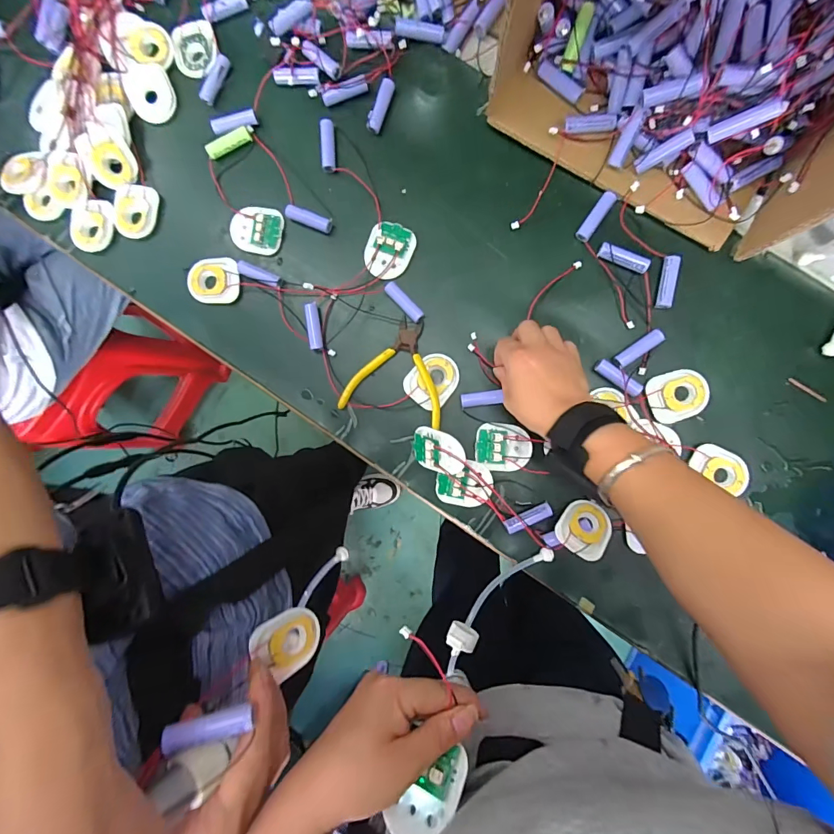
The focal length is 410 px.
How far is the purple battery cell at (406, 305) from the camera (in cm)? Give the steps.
Edges: (385, 283), (421, 320)
Actual size across the line of sight ≈ 5.5 cm
Size in the image = √((421 - 385)² + (320 - 283)²) = 52 px
Depth = focal length × actual size / size in the image = 410 × 5.5 / 52 = 43.4 cm
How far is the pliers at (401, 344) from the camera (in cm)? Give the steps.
Edges: (421, 323), (338, 409)
Actual size across the line of sight ≈ 12.6 cm
Size in the image = √((421 - 338)² + (409 - 323)²) = 120 px
Depth = focal length × actual size / size in the image = 410 × 12.6 / 120 = 43.0 cm
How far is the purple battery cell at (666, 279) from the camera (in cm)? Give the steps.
Edges: (673, 254), (663, 309)
Actual size across the line of sight ≈ 5.5 cm
Size in the image = √((673 - 663)² + (309 - 254)²) = 56 px
Depth = focal length × actual size / size in the image = 410 × 5.5 / 56 = 40.3 cm
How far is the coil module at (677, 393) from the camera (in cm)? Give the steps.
Edges: (648, 405), (708, 385)
Actual size across the line of sight ≈ 6.4 cm
Size in the image = √((708 - 648)² + (405 - 385)²) = 63 px
Depth = focal length × actual size / size in the image = 410 × 6.4 / 63 = 41.7 cm
